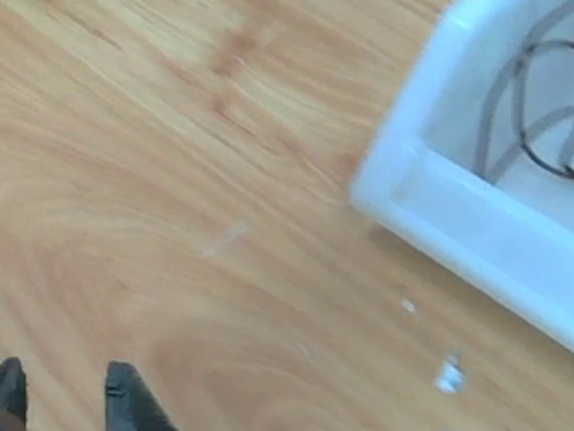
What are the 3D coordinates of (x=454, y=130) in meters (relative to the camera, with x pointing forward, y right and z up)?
(0.292, 0.054, 0.028)

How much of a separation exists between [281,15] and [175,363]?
0.17 metres

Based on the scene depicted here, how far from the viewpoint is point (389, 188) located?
276mm

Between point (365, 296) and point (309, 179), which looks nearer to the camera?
point (365, 296)

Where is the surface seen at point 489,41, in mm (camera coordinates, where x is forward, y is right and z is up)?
(273, 60, 53)

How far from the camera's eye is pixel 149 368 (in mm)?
279

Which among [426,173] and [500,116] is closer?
[426,173]

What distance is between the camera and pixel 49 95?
0.35 m

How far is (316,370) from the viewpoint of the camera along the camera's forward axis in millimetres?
280

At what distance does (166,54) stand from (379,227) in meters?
0.13

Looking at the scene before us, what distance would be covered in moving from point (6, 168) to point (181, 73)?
0.09m

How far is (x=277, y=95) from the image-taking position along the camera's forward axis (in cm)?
34.8

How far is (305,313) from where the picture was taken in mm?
292

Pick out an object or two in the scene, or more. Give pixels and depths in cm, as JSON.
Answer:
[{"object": "white bin", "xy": [547, 275], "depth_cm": 25.7}]

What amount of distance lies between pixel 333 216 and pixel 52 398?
4.93 inches

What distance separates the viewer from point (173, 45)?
365 millimetres

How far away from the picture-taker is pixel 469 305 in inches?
11.58

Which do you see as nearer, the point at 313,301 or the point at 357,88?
the point at 313,301
